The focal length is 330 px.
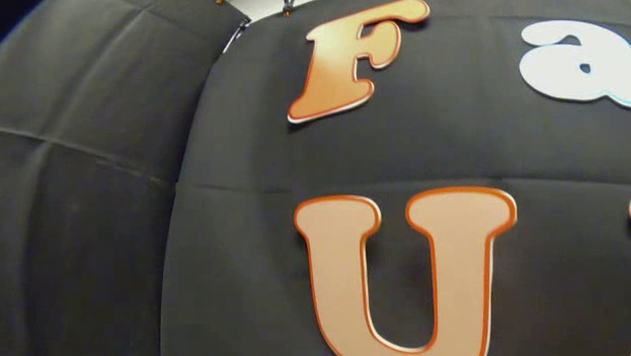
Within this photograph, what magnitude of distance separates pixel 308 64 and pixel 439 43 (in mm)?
299

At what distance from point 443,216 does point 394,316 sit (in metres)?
0.187

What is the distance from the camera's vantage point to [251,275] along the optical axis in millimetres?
567

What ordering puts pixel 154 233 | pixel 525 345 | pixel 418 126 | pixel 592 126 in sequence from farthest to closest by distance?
pixel 154 233 > pixel 418 126 > pixel 592 126 > pixel 525 345

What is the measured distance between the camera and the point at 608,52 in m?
0.377

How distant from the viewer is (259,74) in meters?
0.784

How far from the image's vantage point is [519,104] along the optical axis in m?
0.434

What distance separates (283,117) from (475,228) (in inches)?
18.87

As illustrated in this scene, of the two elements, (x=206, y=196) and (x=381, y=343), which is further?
(x=206, y=196)

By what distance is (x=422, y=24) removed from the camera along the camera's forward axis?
615 mm

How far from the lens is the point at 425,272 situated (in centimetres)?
41.3

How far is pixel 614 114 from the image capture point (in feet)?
1.111

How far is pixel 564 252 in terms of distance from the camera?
313mm

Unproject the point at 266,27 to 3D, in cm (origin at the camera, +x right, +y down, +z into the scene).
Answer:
(-18.2, -53.4, 90.7)

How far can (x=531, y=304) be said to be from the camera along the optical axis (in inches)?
12.40

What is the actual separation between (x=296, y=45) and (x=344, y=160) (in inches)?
17.95

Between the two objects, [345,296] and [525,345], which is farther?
[345,296]

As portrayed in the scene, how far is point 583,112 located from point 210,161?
2.331 feet

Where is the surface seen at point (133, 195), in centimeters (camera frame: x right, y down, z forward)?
(-38.0, 1.1, 59.7)

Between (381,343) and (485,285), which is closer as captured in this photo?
(485,285)

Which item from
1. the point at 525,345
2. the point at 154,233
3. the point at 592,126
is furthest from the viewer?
the point at 154,233

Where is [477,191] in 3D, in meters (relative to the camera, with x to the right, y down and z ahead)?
(0.196, 0.012, 0.361)

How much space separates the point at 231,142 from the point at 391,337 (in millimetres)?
546
